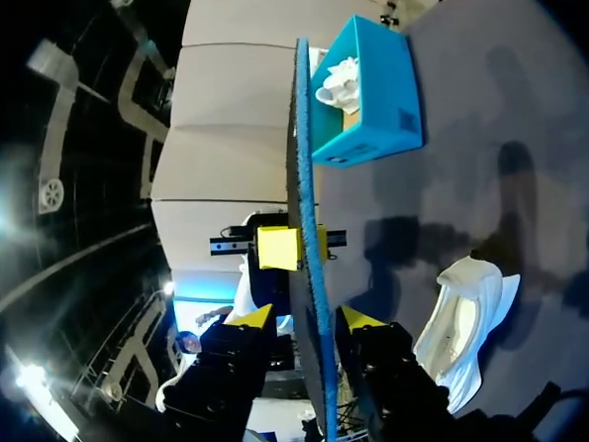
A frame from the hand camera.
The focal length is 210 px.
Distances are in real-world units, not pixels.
Question: How far is the spot at pixel 301,262 located from the spot at pixel 436,207?
Answer: Looks like 0.307 m.

Question: How far is the spot at pixel 191,120 located from the spot at pixel 223,208?
Answer: Looks like 0.904 m.

Question: How far is the spot at pixel 350,105 located from the spot at pixel 465,148?
Answer: Looks like 0.384 m.

Question: Depth to the spot at pixel 436,207, please.
Answer: Around 0.296 m.

Question: Quick sanity check: the spot at pixel 191,120 more than 1 m out from the camera? Return a boolean.
Answer: True

Question: Estimate depth: the spot at pixel 350,105.
Answer: Close to 0.522 m.

Question: What's the depth to the spot at pixel 217,147?
Answer: Around 1.597 m.

Question: How far into the scene is the spot at pixel 301,262, counting from the camera?
Answer: It's about 0.106 m away.

